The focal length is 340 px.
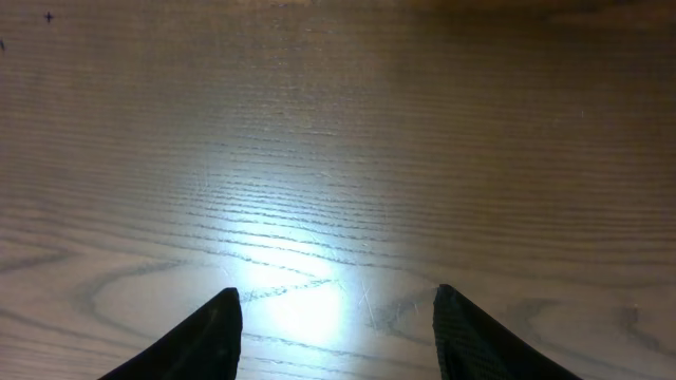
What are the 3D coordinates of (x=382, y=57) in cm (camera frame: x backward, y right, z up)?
(-20.6, 2.9, 7.9)

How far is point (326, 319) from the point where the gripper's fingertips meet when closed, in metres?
0.177

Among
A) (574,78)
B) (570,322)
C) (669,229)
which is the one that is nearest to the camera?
(574,78)

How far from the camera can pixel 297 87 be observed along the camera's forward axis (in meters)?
0.214

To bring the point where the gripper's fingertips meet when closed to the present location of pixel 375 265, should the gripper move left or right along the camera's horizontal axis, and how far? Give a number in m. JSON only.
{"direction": "right", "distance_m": 0.029}

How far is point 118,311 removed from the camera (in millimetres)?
270

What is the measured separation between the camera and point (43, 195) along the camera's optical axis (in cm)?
24.6

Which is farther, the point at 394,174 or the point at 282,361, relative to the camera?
the point at 282,361

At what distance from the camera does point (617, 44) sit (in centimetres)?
19.7

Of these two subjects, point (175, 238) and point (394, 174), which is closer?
point (394, 174)

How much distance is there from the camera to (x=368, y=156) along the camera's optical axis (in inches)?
8.81

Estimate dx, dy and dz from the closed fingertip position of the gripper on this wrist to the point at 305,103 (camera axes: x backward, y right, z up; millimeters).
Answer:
(-122, -18, 88)

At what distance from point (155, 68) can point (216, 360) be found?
20.0 cm

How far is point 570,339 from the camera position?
0.826ft

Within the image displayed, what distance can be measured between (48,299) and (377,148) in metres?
0.285

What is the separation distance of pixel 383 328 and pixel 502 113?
0.569 feet

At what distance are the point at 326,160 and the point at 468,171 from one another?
0.092 meters

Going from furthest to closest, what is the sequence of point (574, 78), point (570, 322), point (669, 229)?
point (570, 322) → point (669, 229) → point (574, 78)

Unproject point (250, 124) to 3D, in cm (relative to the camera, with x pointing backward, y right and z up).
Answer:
(-22.2, -5.4, 4.2)

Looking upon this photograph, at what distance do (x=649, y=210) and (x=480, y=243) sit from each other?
0.358 feet

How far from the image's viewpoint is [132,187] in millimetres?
240

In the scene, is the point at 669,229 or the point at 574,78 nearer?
the point at 574,78

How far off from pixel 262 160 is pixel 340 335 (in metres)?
0.145

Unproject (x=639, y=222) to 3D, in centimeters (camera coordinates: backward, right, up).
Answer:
(-22.4, 20.2, -2.2)

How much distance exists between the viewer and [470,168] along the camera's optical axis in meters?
0.222

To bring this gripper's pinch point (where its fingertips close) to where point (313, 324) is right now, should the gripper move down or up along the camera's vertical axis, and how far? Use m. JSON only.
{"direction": "down", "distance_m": 0.069}

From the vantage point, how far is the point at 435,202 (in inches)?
9.03
